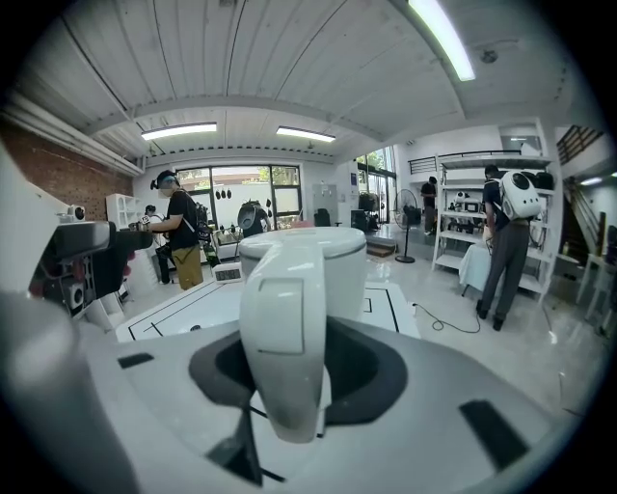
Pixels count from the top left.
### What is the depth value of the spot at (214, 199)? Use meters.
3.484 m

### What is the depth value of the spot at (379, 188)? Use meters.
4.874 m

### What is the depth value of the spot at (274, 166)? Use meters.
3.924 m

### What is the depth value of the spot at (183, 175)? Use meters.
2.970 m

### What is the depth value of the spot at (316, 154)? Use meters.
4.019 m

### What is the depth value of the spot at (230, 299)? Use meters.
0.457 m

